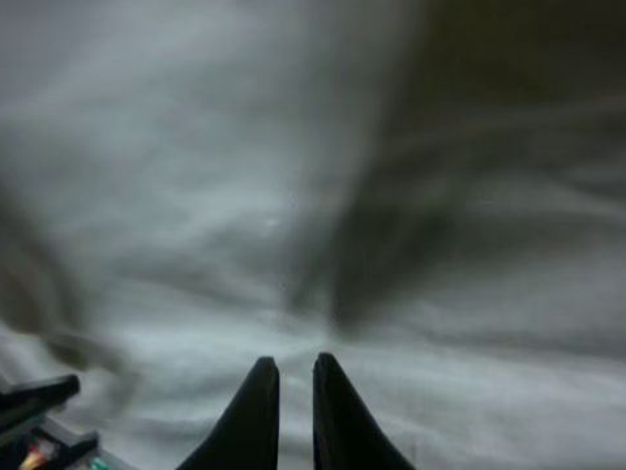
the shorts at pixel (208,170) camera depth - 0.10m.
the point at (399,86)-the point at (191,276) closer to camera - The point at (399,86).
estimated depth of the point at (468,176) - 0.08m.
